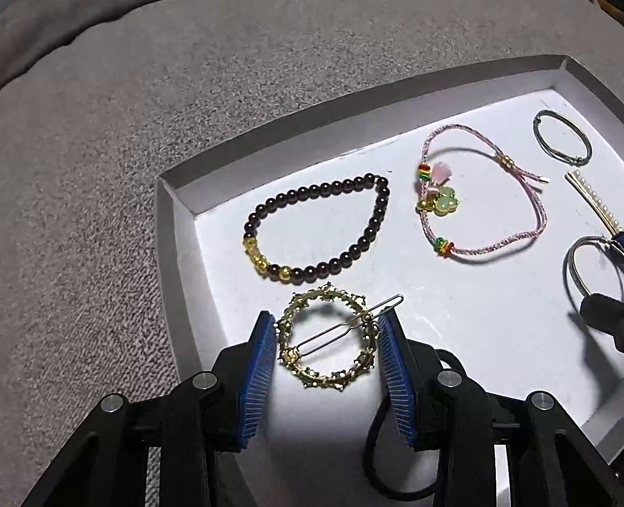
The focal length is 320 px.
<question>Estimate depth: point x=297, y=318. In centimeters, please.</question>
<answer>Depth: 13.2 cm.</answer>
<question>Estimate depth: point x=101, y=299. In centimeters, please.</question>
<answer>Depth: 14.0 cm.</answer>
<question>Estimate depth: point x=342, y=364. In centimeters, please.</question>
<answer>Depth: 12.1 cm.</answer>
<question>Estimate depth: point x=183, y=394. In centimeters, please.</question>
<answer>Depth: 7.5 cm.</answer>
